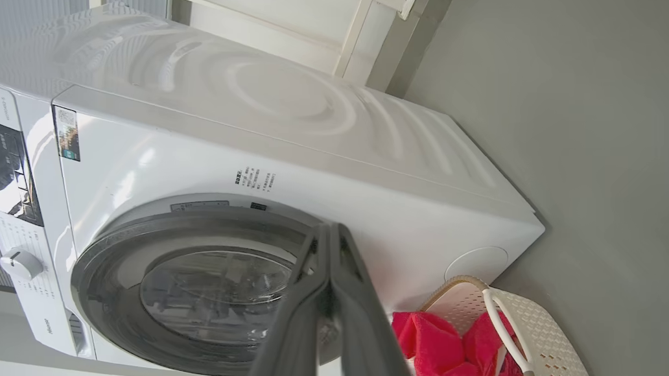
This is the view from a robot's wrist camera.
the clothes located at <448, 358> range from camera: 466 millimeters
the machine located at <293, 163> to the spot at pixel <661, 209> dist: 446 millimeters
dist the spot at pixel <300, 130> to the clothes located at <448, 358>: 396 millimeters
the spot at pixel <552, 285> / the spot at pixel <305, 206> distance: 397 millimeters
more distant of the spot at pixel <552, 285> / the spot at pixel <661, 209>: the spot at pixel <552, 285>
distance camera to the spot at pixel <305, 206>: 442 millimeters
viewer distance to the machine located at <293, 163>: 408 millimeters
